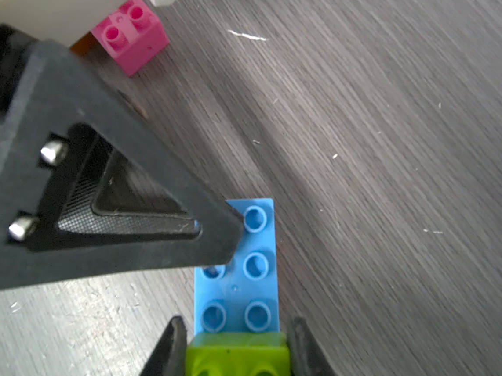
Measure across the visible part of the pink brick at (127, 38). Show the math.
Actual size ≈ 3.1 cm
Endpoints: (109, 54), (155, 15)
Size in the image = sqrt((155 - 109)^2 + (54 - 15)^2) = 60 px
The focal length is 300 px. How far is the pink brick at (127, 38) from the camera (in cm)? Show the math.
Distance from the camera = focal length * actual size / size in the image = 300 * 3.1 / 60 = 15.5 cm
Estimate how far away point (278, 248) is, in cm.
14.7
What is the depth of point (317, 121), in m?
0.160
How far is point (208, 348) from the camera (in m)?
0.085
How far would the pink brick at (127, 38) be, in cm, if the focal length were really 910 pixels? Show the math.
Distance from the camera = focal length * actual size / size in the image = 910 * 3.1 / 60 = 47.0 cm
